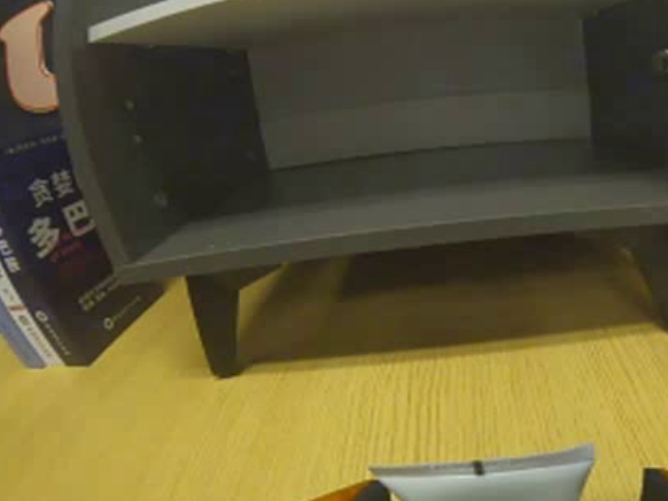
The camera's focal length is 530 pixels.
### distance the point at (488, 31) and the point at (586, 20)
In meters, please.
Roughly 0.105 m.

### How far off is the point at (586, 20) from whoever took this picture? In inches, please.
I'd say 18.3 in.

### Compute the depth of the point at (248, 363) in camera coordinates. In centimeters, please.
Close to 38.1 cm.

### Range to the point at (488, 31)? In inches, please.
I'd estimate 19.8 in.

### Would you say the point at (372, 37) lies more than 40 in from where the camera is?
no

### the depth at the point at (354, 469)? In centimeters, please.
Close to 26.1 cm.

